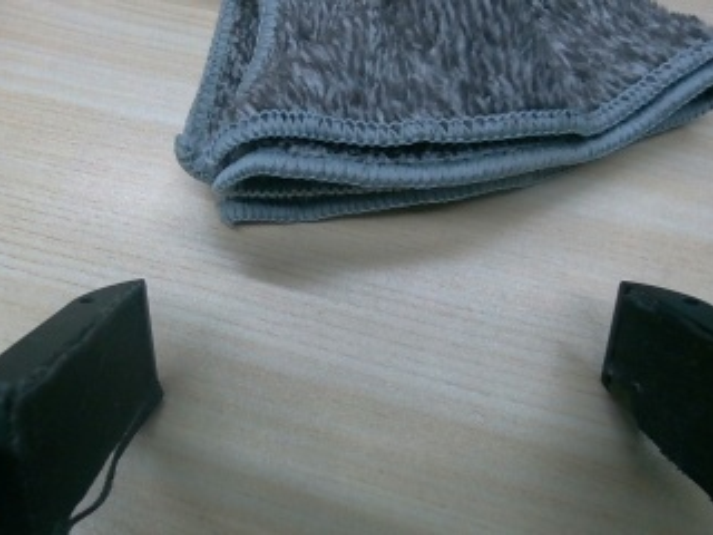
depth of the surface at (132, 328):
7.4 centimeters
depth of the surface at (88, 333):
6.5 centimeters
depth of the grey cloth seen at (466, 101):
9.9 centimeters
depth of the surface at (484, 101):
9.9 centimeters
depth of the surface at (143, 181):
11.8 centimeters
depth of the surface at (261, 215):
11.1 centimeters
